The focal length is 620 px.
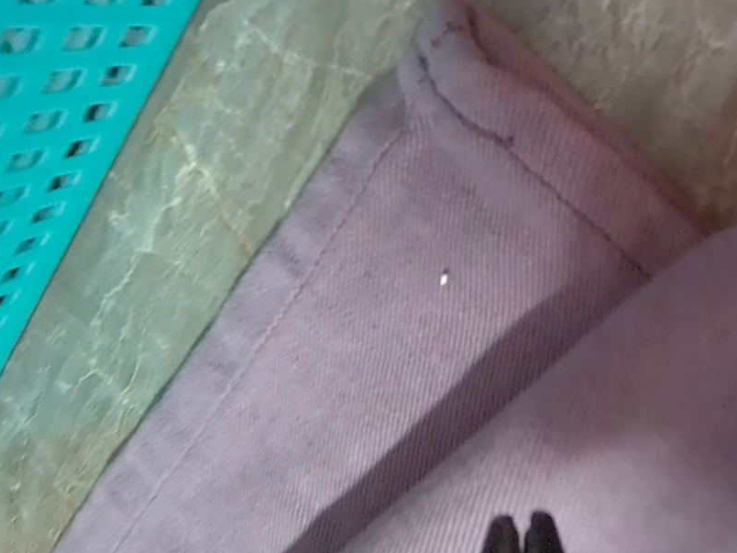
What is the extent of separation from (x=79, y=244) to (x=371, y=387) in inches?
4.15

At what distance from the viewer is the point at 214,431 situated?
18.7 cm

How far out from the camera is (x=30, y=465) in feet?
0.79

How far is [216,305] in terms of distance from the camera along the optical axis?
0.588 feet

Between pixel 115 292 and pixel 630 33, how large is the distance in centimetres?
16.0

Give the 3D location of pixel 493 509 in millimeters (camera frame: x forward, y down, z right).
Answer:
(120, 41, 25)

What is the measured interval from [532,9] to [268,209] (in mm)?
81

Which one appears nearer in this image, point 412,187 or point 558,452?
point 558,452

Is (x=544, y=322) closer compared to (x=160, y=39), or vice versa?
(x=544, y=322)

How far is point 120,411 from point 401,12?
0.464 ft

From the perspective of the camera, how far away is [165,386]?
0.642 feet

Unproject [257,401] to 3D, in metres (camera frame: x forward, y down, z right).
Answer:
(0.176, 0.029, -0.026)

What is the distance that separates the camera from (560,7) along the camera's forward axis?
0.366ft

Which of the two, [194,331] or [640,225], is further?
[194,331]

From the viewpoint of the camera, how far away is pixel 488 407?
0.445 ft

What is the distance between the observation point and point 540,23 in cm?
11.5

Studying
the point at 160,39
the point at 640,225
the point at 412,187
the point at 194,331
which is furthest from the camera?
the point at 194,331

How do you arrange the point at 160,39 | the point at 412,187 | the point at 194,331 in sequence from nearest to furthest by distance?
the point at 412,187, the point at 160,39, the point at 194,331

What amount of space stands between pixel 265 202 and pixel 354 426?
0.06 m

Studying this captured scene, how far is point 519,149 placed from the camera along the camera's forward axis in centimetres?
11.4

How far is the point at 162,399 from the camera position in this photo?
0.20 metres

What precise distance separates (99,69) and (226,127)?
1.17 inches

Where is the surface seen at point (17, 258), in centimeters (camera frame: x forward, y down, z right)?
(18.3, -0.6, -8.6)
